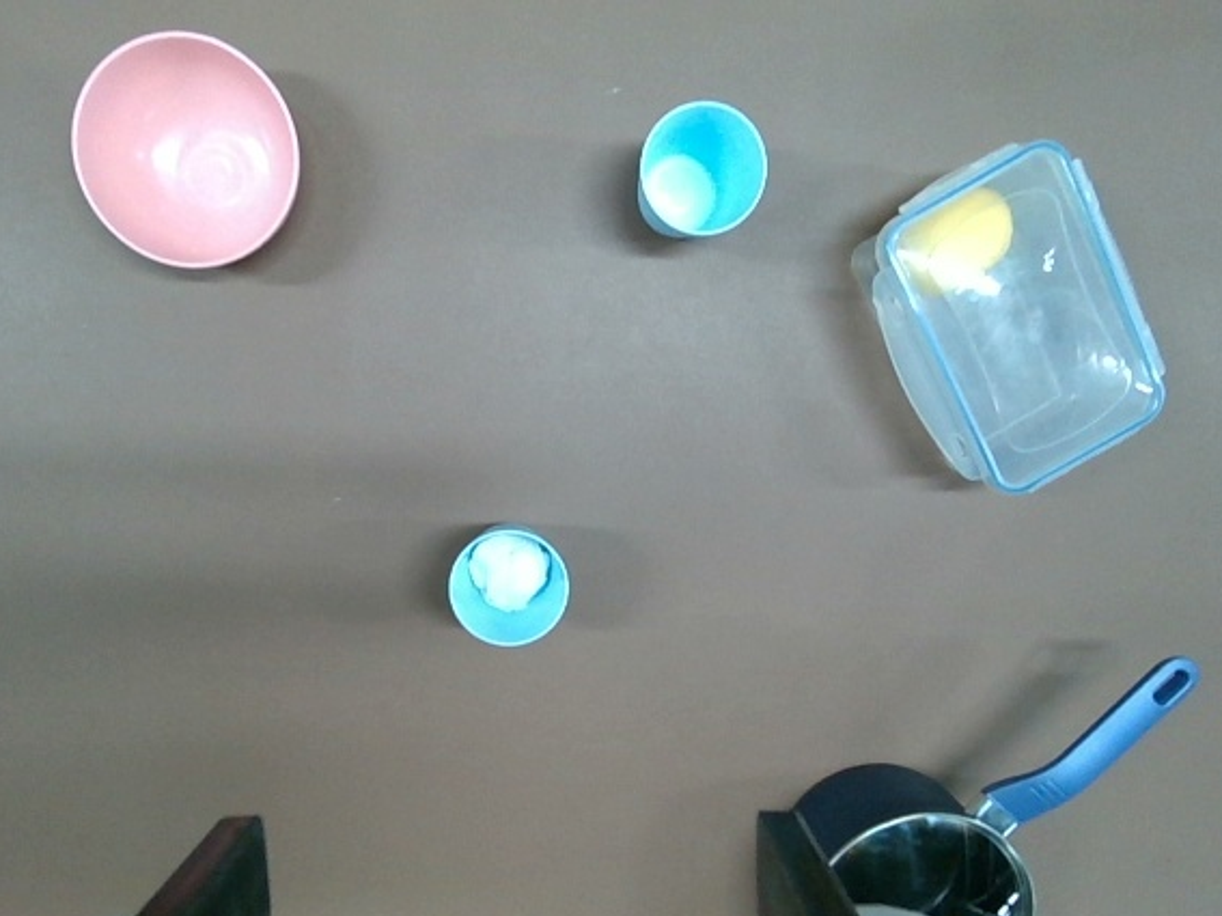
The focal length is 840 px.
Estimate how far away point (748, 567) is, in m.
0.631
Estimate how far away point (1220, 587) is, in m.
0.656
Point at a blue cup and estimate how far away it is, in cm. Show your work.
Location: (701, 184)
Endpoints: (702, 102), (702, 236)
Size in pixels = 236 - 102 = 134 px
Physical size ~ 8.4 cm
Distance = focal length * physical size / size in pixels = 840 * 8.4 / 134 = 52.7 cm
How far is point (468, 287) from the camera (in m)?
0.581
